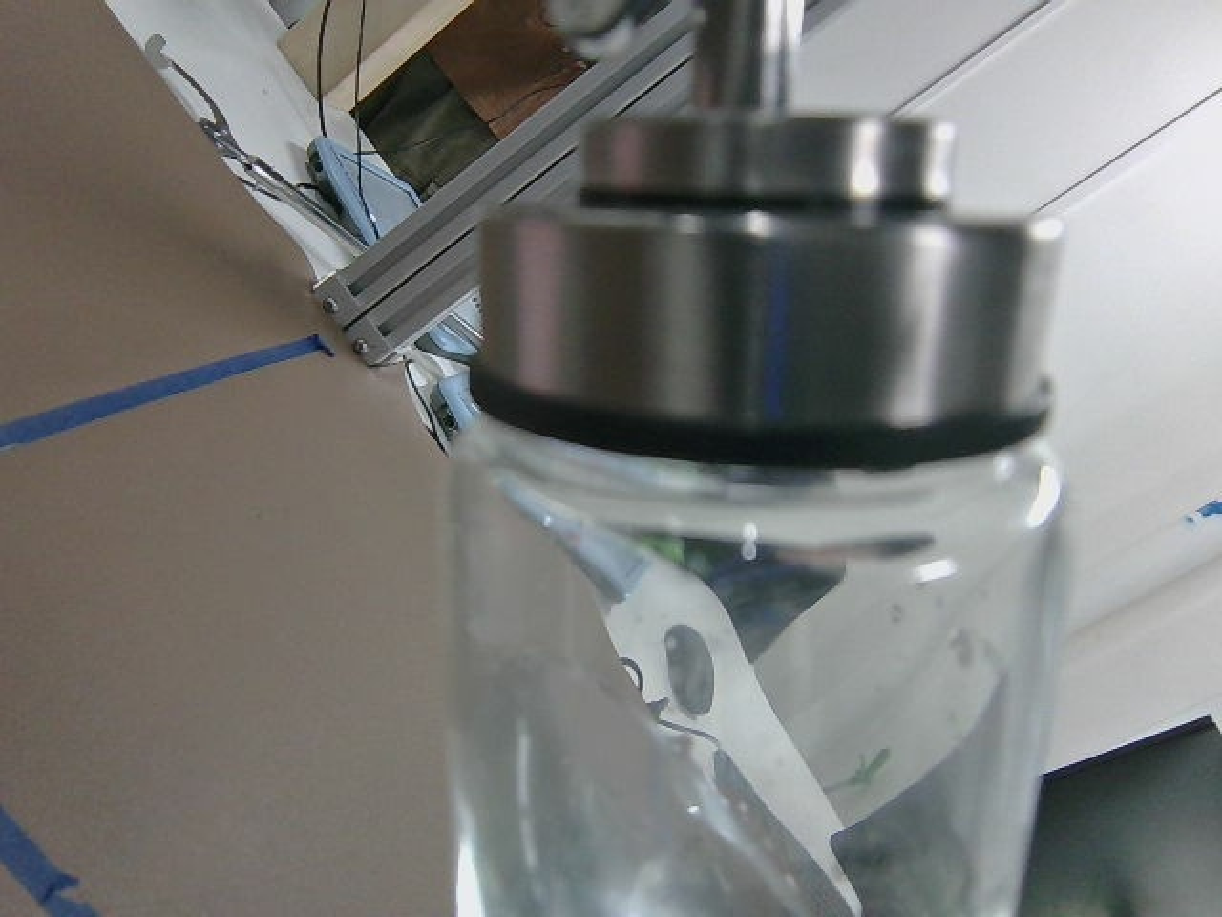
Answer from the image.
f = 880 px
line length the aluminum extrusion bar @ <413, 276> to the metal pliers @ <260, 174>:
376 millimeters
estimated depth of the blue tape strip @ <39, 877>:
246 millimeters
